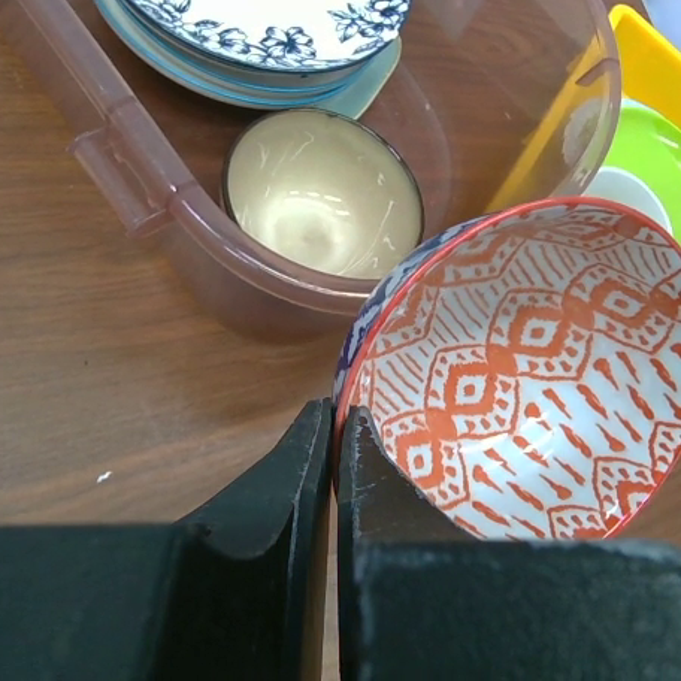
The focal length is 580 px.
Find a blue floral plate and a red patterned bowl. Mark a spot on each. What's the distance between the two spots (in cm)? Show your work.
Blue floral plate: pixel (269, 17), depth ~ 37.8 cm
Red patterned bowl: pixel (529, 374), depth ~ 19.9 cm
Offset across the image ~ 25.0 cm
Depth offset = 37.8 - 19.9 = 17.9 cm
Distance = sqrt(offset across the image**2 + depth offset**2) = sqrt(25.0**2 + 17.9**2) = 30.7 cm
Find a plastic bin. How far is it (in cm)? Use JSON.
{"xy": [496, 35], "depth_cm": 44.7}
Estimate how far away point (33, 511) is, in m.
0.309
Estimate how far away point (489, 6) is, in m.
0.436
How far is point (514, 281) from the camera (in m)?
0.180
